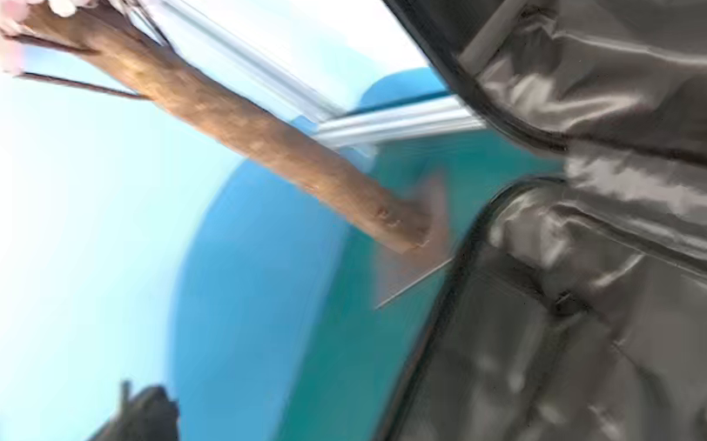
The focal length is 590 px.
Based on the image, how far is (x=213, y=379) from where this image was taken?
0.879 metres

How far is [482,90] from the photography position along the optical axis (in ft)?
1.477

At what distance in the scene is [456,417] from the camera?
53.2 cm

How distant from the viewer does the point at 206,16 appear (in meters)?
0.790

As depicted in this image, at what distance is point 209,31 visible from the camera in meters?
0.801

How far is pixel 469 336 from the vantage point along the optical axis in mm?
523

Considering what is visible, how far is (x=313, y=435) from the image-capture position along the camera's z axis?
0.813m
